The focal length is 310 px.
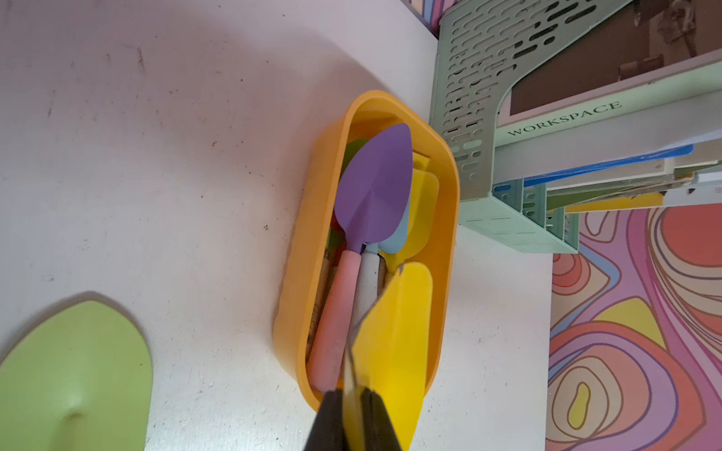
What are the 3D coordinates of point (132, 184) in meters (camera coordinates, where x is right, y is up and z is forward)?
(-0.148, 0.025, 0.193)

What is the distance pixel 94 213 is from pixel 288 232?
0.132 metres

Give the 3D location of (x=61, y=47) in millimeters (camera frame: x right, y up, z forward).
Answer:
(-174, 96, 174)

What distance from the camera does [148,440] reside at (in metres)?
0.190

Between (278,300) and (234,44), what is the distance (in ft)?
0.646

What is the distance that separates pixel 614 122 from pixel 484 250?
242 mm

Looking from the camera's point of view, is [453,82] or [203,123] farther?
[453,82]

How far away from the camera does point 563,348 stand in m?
0.720

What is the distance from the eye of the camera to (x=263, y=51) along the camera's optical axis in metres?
0.259

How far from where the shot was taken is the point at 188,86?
0.219m

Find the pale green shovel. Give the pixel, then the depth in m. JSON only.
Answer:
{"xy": [65, 405], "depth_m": 0.164}

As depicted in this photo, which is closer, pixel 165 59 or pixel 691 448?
pixel 165 59

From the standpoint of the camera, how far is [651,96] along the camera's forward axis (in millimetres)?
270

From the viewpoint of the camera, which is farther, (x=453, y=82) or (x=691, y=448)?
(x=691, y=448)

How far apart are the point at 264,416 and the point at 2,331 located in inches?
6.74

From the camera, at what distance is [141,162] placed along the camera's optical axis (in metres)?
0.197

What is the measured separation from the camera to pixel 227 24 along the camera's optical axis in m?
0.241

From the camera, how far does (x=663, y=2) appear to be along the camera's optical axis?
264 millimetres
